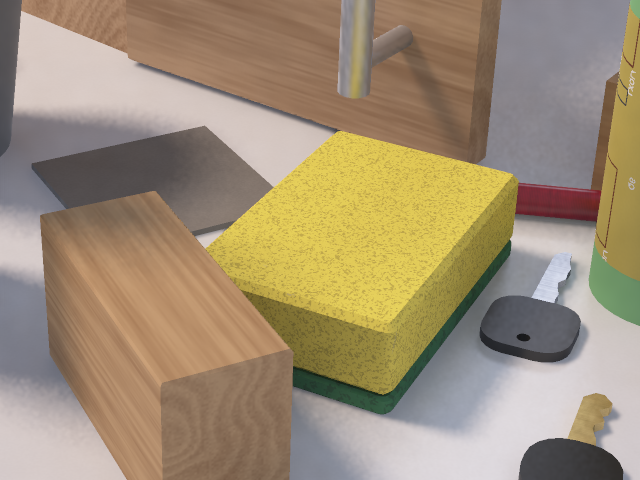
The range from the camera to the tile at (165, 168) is 51.3 cm.
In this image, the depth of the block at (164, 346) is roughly 34.3 cm.
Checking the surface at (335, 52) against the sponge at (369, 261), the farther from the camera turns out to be the surface at (335, 52).
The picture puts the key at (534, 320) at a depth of 43.6 cm.
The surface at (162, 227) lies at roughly 39.0 cm from the camera.
